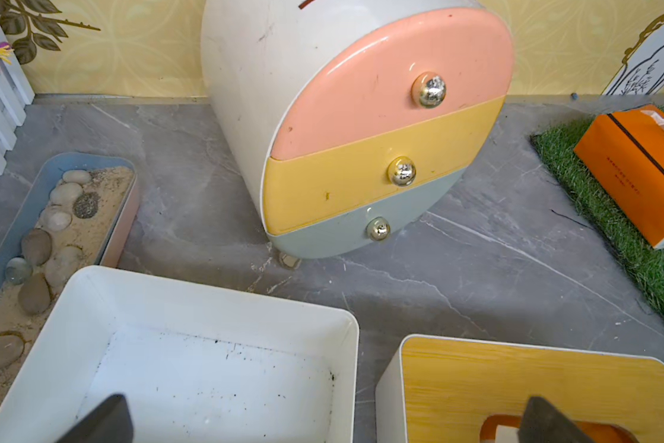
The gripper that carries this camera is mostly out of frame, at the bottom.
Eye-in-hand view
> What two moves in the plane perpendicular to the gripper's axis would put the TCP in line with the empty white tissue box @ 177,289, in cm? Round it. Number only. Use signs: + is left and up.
(11, -11)
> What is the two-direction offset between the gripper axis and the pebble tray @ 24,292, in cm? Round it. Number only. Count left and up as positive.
(24, -13)
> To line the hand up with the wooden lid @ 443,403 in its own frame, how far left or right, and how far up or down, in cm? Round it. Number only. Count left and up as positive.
(-8, -16)
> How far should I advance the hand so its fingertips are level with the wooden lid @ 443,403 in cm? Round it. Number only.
12
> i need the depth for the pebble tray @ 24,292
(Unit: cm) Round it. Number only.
33
